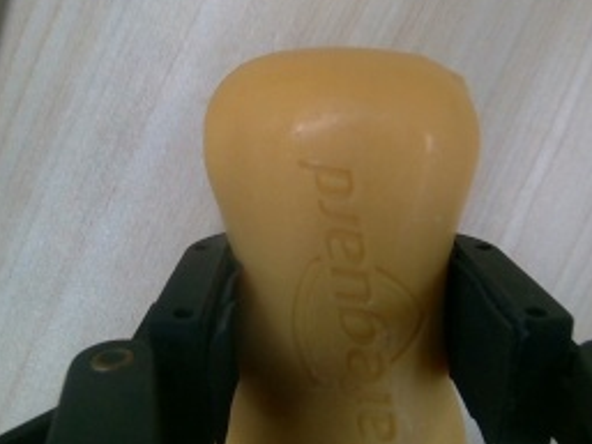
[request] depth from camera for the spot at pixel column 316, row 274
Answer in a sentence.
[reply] That's 7.5 centimetres.
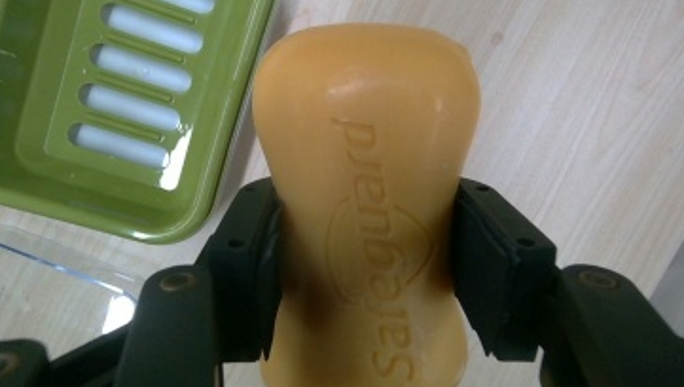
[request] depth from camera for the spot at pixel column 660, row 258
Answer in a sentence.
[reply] That's 23.7 centimetres.
